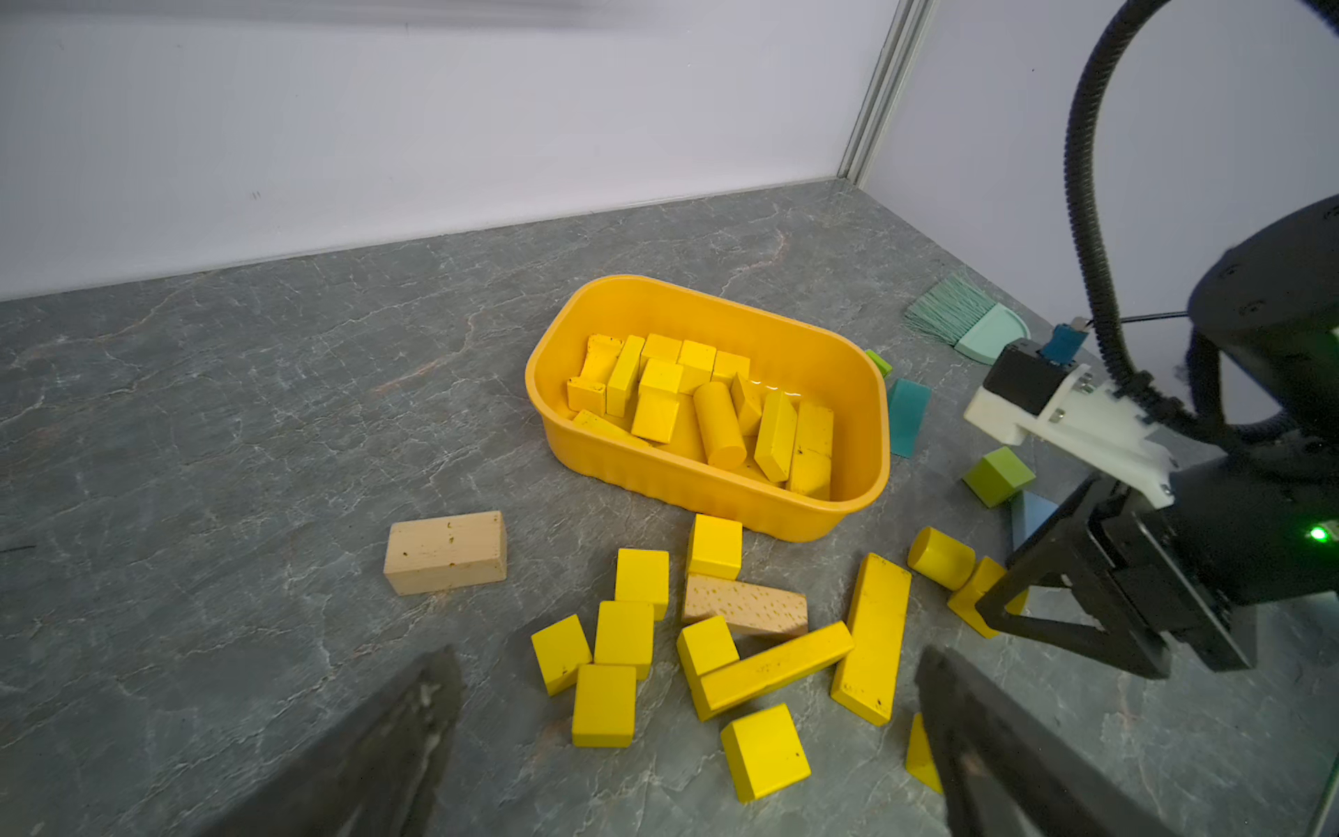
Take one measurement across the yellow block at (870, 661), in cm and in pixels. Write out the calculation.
True size ≈ 9.1 cm
Edge pixels: (858, 715), (893, 564)
Size in pixels = sqrt((893 - 858)^2 + (715 - 564)^2) = 155 px
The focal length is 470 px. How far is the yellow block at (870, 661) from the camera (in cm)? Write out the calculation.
Distance = focal length * true size / size in pixels = 470 * 9.1 / 155 = 27.6 cm
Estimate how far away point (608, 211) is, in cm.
57.9
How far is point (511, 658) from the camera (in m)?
0.260
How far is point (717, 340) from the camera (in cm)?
40.3
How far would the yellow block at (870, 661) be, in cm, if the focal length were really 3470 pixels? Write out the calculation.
Distance = focal length * true size / size in pixels = 3470 * 9.1 / 155 = 203.7 cm
